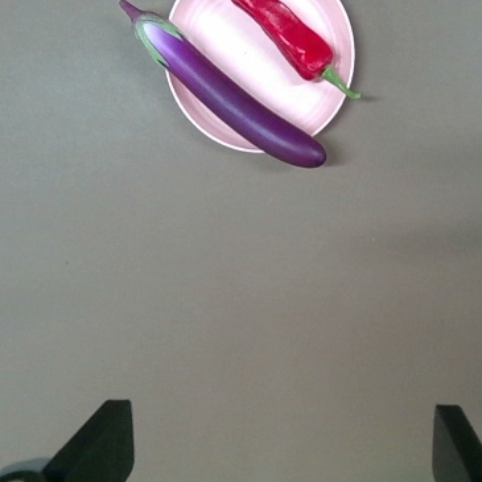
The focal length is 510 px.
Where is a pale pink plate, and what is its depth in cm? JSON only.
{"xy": [225, 33], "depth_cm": 54.2}
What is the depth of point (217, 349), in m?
0.632
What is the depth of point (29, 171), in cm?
57.9
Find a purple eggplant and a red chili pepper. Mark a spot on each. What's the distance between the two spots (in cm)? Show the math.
Purple eggplant: at (174, 53), depth ≈ 49.3 cm
Red chili pepper: at (299, 42), depth ≈ 50.6 cm
Difference in the image plane ≈ 12.0 cm
Depth difference = 50.6 - 49.3 = 1.3 cm
Distance = sqrt(difference in the image plane^2 + depth difference^2) = sqrt(12.0^2 + 1.3^2) = 12.1 cm
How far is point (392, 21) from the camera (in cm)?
54.2
